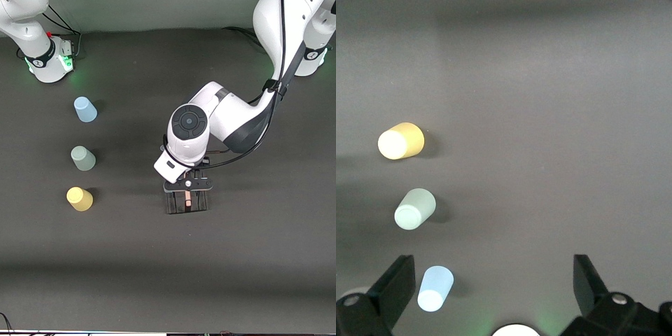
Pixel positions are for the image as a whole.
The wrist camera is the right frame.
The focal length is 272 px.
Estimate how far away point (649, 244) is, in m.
0.676
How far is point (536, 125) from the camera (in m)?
0.601
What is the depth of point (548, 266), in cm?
68.7
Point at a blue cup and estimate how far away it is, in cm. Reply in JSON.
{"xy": [435, 289], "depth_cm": 60.9}
